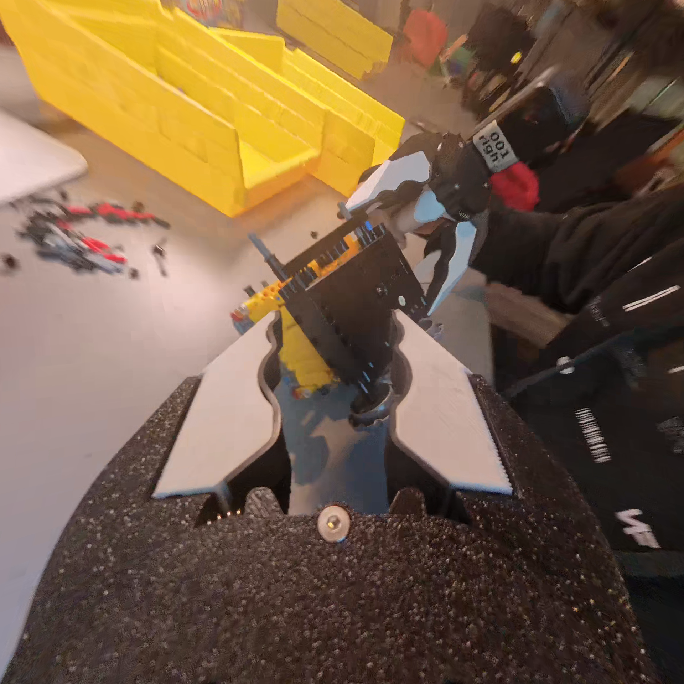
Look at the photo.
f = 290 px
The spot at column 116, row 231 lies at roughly 27.9 cm from the camera.
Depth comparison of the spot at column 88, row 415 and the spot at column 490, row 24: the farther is the spot at column 490, row 24.
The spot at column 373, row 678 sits 3.7 cm from the camera.
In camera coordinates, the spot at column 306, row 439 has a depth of 23.5 cm.
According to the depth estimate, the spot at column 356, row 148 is 43.9 cm from the camera.
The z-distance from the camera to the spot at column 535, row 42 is 386.5 cm.
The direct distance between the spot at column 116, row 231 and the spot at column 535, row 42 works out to 602.5 cm.
